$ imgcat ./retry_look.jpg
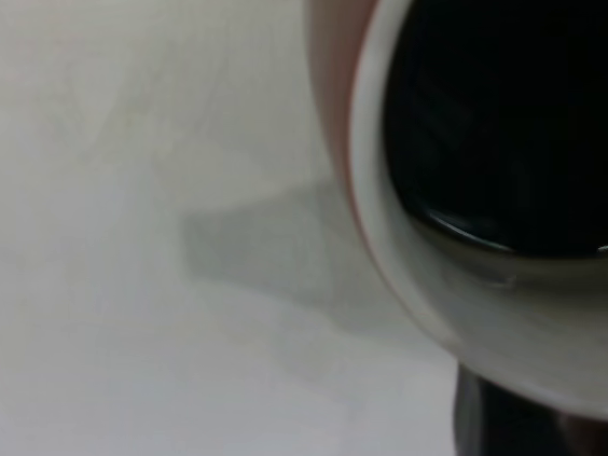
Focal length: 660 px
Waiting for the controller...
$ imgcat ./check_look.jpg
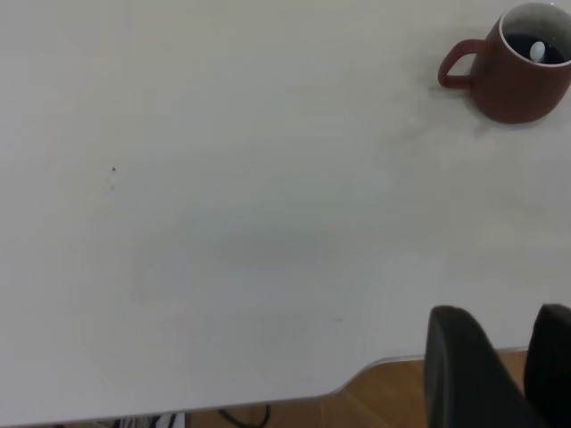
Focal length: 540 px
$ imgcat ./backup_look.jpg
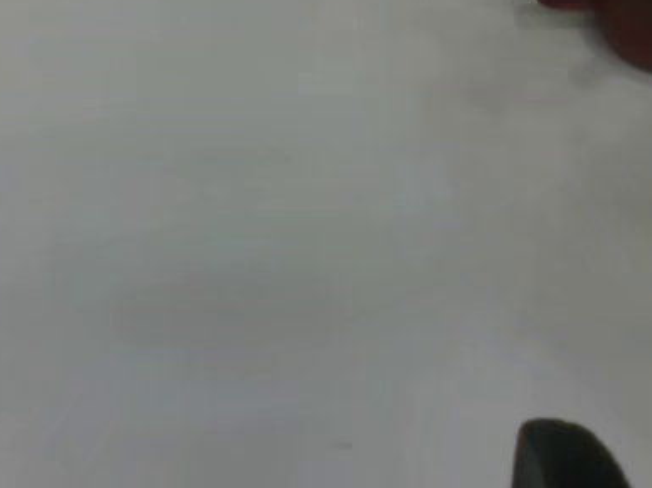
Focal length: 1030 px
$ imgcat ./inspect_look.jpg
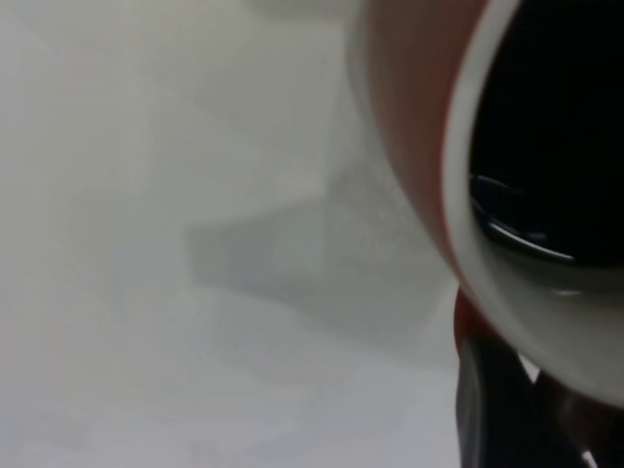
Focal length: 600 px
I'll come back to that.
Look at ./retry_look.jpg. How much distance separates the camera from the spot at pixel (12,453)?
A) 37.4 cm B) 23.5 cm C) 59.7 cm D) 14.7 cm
B
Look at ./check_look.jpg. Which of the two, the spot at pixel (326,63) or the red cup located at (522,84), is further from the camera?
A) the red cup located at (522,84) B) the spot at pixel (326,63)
B
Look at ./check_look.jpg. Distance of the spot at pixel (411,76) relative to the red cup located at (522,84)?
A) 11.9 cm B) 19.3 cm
A
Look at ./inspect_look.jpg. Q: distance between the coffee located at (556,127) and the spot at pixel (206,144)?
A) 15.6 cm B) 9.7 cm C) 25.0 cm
B
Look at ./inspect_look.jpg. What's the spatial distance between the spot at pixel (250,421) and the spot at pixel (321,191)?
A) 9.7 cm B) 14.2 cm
A
